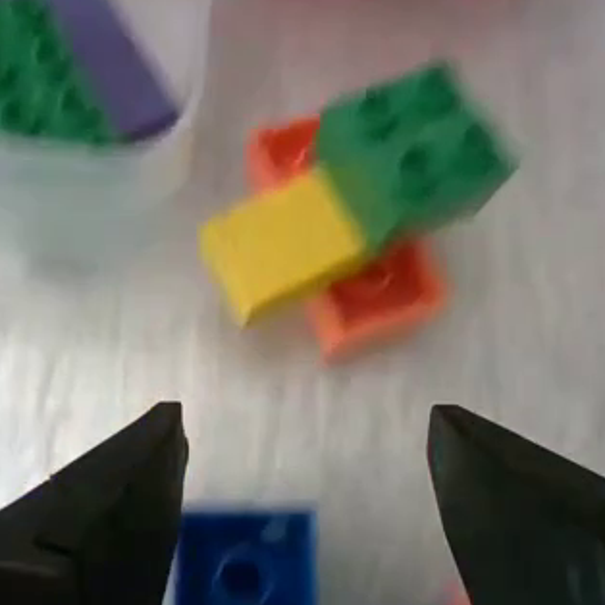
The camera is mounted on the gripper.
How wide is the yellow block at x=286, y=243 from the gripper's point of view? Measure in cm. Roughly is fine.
Around 4 cm across.
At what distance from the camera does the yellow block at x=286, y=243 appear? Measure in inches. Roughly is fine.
Somewhere near 6 in.
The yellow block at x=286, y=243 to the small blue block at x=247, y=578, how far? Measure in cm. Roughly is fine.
Roughly 8 cm.
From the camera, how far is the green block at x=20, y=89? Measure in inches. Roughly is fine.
It's about 7 in away.
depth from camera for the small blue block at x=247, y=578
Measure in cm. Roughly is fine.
The depth is 14 cm.
